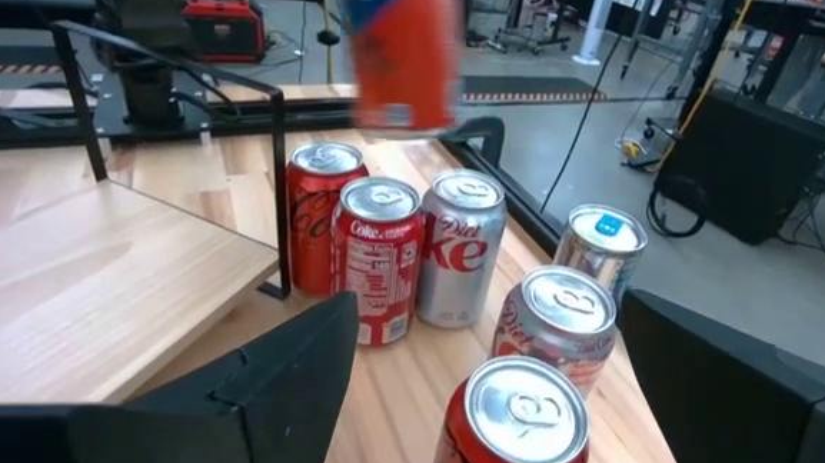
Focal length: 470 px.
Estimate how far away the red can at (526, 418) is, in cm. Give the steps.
Real size: about 6.2 cm
Opposite edges: (445, 418), (588, 418)
Size in pixels = 588 - 445 = 143 px
Depth = focal length * real size / size in pixels = 470 * 6.2 / 143 = 20.4 cm
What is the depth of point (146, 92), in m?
0.54
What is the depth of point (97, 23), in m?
0.48
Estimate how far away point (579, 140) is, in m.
2.89
